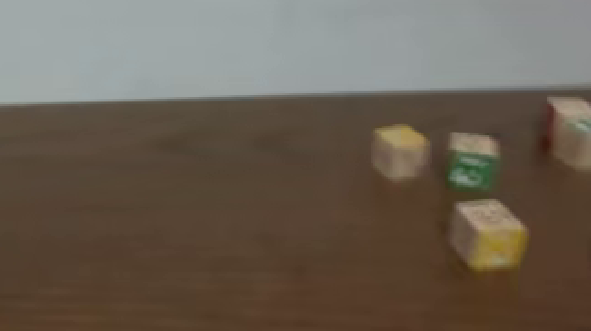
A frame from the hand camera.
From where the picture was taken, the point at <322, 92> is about 62.7 centimetres away.
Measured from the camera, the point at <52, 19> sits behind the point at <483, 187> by 7.3 centimetres.
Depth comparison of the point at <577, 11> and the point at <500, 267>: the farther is the point at <577, 11>.
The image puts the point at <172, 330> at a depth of 32.4 centimetres.
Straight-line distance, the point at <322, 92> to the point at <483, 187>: 21.2 centimetres.
